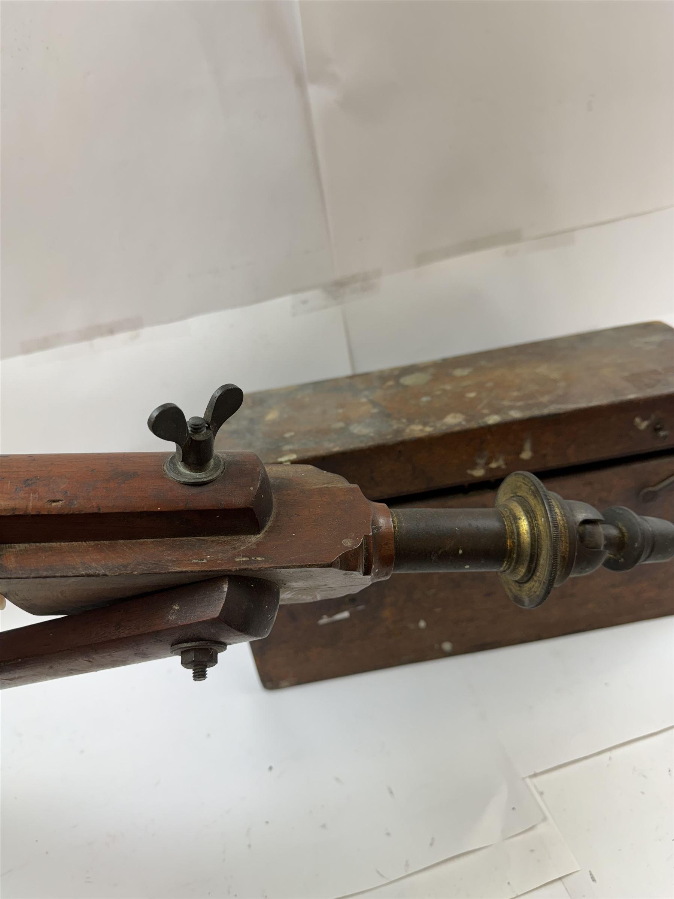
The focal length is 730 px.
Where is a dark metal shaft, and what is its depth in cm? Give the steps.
Position in the image: (449, 539)
Edges: (395, 538), (507, 540)
Size in pixels = sqrt((507 - 395)**2 + (540 - 538)**2) = 112 px
True size ~ 5.0 cm
Distance from the camera = focal length * true size / size in pixels = 730 * 5.0 / 112 = 32.6 cm
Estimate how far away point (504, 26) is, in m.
0.45
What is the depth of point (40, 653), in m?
0.31
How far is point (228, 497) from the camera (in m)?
0.29
